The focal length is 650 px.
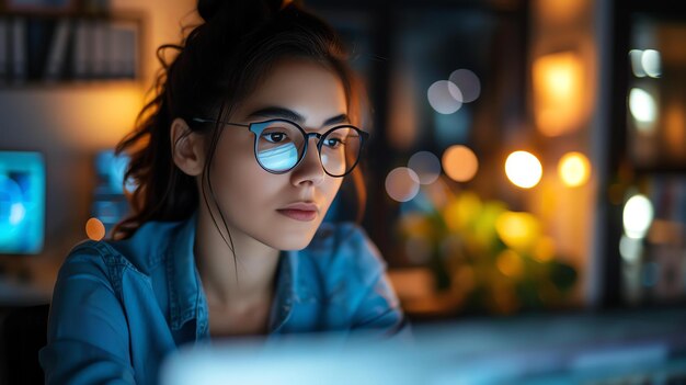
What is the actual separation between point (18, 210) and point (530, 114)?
121 inches

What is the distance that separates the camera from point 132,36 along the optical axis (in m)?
3.64

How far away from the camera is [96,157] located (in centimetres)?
363

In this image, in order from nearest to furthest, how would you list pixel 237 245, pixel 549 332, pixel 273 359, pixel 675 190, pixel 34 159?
pixel 273 359
pixel 549 332
pixel 237 245
pixel 34 159
pixel 675 190

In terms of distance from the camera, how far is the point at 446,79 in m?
4.31

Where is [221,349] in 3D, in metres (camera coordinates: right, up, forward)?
(-0.06, -0.08, 0.33)

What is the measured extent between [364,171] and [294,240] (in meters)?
0.45

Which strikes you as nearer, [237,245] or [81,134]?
[237,245]

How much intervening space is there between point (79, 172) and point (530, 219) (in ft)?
8.89

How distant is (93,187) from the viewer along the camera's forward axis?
3633 millimetres

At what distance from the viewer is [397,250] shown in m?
4.22

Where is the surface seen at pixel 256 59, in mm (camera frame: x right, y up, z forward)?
(-129, 199, 980)

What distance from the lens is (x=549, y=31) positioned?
4.17m

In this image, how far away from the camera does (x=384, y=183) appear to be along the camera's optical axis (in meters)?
4.18

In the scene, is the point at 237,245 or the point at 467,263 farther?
the point at 467,263

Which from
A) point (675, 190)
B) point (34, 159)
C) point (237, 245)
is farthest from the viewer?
point (675, 190)

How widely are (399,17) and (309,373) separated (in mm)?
4058

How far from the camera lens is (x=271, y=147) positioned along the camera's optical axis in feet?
3.08

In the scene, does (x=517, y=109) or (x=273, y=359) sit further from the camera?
(x=517, y=109)

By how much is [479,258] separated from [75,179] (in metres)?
2.30

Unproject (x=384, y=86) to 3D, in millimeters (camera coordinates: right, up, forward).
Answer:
(259, 669, 4121)

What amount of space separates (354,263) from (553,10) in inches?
136

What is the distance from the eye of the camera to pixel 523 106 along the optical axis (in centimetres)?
427
